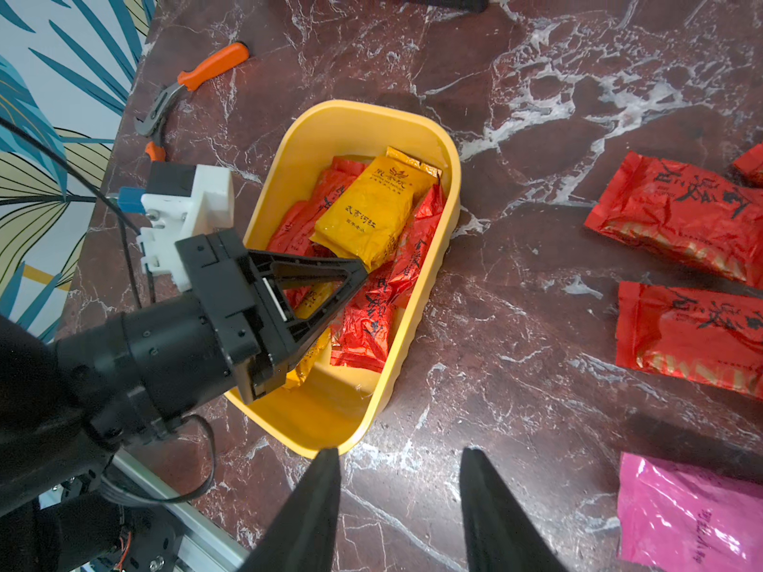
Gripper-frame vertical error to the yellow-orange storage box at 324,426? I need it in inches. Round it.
The gripper should go 5 inches down.

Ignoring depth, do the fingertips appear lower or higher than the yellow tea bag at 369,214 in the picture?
In the picture, the fingertips appear lower than the yellow tea bag at 369,214.

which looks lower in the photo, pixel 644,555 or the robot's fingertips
In the photo, pixel 644,555 appears lower than the robot's fingertips.

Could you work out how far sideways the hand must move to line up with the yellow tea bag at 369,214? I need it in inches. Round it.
It comes to 1 inch left.

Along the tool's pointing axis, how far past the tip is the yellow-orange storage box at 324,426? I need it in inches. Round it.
5 inches in the pointing direction.

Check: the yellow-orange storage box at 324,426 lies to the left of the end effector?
yes

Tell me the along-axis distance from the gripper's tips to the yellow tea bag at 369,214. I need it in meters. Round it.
About 0.18 meters.

